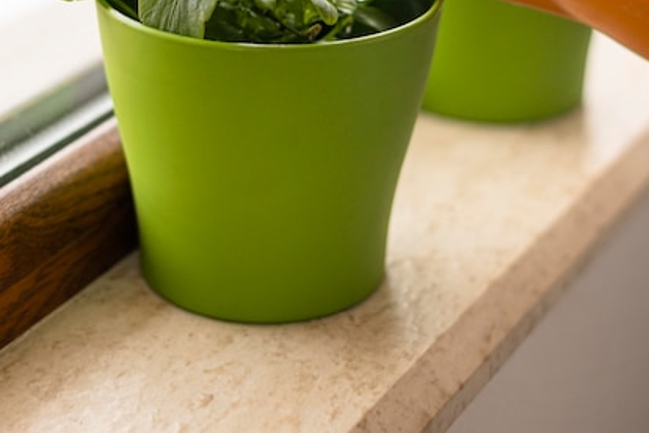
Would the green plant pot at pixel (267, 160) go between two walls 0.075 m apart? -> no
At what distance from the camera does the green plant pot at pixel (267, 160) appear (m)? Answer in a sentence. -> The distance between the camera and the green plant pot at pixel (267, 160) comes out to 0.771 m.
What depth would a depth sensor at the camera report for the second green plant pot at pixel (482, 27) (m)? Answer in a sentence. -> The distance from the camera to the second green plant pot at pixel (482, 27) is 0.952 m.
